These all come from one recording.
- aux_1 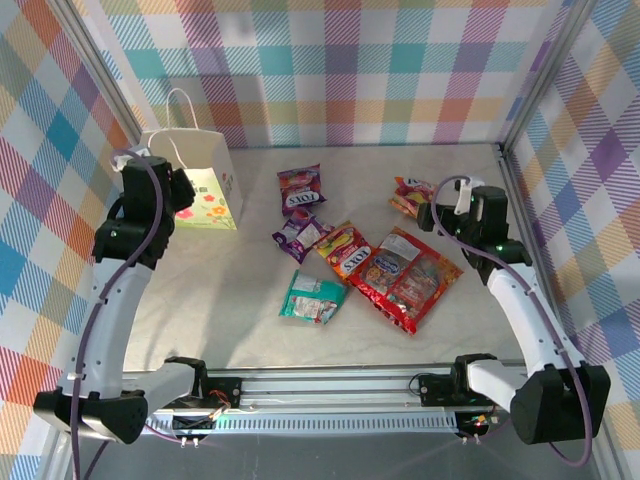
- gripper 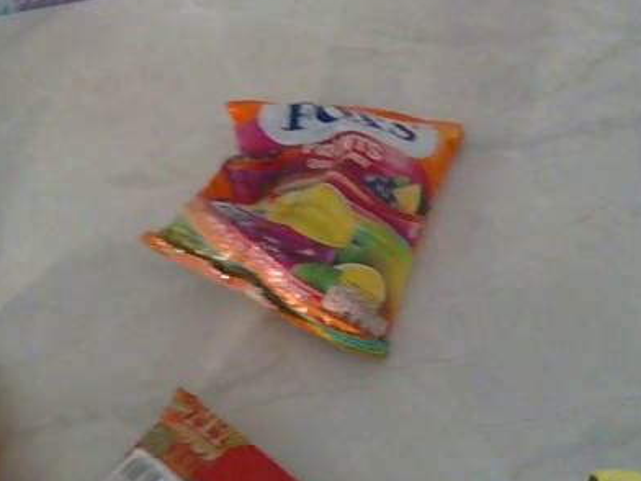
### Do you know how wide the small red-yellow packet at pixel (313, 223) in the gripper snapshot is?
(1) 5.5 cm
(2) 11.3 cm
2

